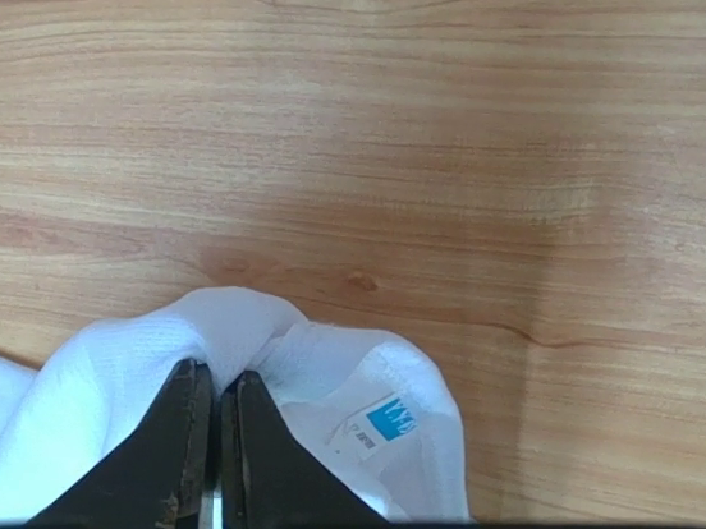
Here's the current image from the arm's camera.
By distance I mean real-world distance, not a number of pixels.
The segment joining point x=394, y=86 and point x=411, y=83 has a length of 0.5 centimetres.
In this image, the depth of point x=533, y=309 is roughly 26.7 centimetres.
The straight-line distance between point x=623, y=513 and point x=572, y=423 is 3.5 centimetres.
Seen from the camera, point x=394, y=86 lies at a depth of 25.5 centimetres.
The camera sees point x=7, y=109 at a depth of 28.9 centimetres.
Point x=623, y=513 is at a depth of 28.2 centimetres.
